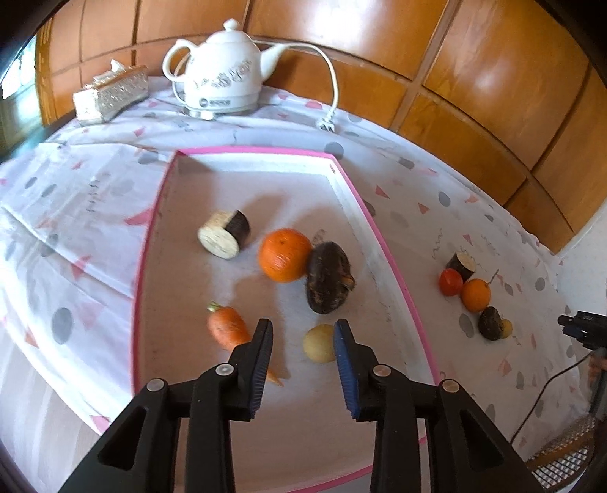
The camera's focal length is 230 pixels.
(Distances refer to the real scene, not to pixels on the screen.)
d(the spot at pixel (450, 130), the spot at pixel (392, 317)) = 459 mm
nearer the camera, the spot at pixel (379, 314) or the spot at pixel (450, 130) = the spot at pixel (379, 314)
less depth (the spot at pixel (451, 214) vs the spot at pixel (470, 332)) = the spot at pixel (470, 332)
nearer of the spot at pixel (218, 249) and the spot at pixel (340, 115) = the spot at pixel (218, 249)
the spot at pixel (392, 317) z-depth = 176 mm
Euclidean the spot at pixel (470, 332)–the spot at pixel (340, 115) = 439 mm
distance between the spot at pixel (451, 214) and the spot at pixel (379, 314) = 289 mm
